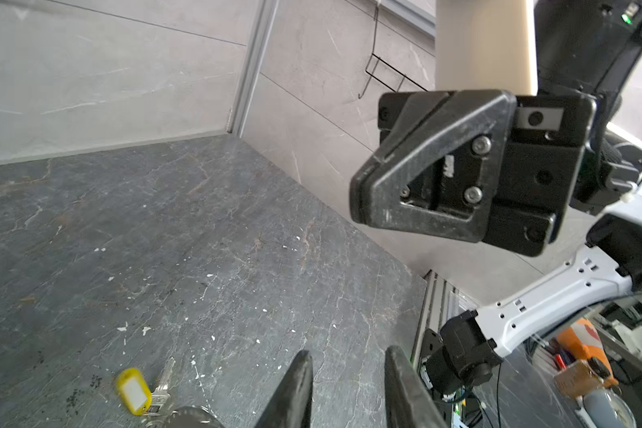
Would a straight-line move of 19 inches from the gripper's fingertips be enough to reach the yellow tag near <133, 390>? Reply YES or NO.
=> YES
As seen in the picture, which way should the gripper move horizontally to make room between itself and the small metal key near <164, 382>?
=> right
